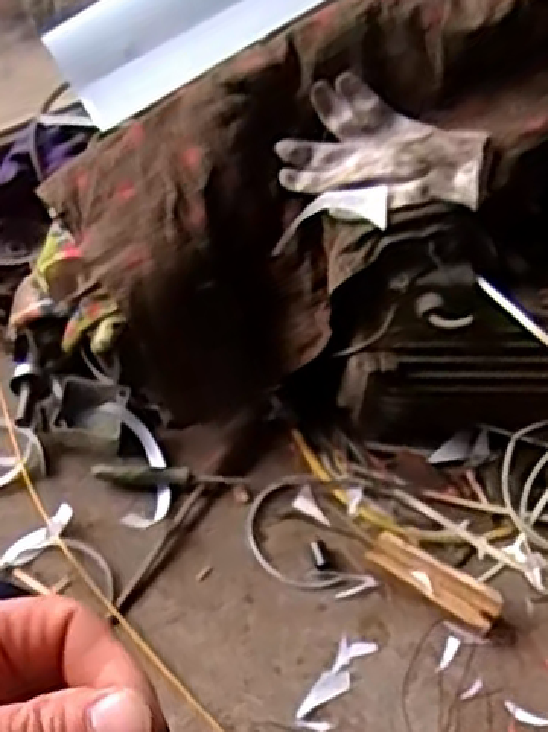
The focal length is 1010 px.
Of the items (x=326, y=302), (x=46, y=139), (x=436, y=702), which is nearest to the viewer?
(x=436, y=702)

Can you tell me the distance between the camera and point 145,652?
912 mm

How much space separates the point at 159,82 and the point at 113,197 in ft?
0.496

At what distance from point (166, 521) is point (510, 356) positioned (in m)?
0.372

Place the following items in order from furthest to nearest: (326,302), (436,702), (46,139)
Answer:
(46,139)
(326,302)
(436,702)

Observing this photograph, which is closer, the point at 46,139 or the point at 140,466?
the point at 140,466

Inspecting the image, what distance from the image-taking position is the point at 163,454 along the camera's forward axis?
1.061 m

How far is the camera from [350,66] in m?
0.971

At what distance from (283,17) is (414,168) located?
216 mm

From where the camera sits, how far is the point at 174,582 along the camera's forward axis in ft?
3.142

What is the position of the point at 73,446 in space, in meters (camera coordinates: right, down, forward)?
(-0.209, 0.085, 1.043)

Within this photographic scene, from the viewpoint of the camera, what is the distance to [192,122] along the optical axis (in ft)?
3.093

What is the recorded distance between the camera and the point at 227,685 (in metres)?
0.892

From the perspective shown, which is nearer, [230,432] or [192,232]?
[192,232]

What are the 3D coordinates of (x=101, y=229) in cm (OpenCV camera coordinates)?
(-16.2, -12.7, 94.6)

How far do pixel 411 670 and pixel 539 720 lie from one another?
0.119 meters

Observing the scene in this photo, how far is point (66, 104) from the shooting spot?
1.091 meters

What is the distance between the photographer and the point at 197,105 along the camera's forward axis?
95.2 centimetres

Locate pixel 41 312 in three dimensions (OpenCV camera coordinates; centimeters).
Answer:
(-22.8, -5.2, 98.8)

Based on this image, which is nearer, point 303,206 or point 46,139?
point 303,206

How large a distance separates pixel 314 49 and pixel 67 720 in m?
0.821

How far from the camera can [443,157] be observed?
954 mm

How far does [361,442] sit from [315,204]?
0.837 ft
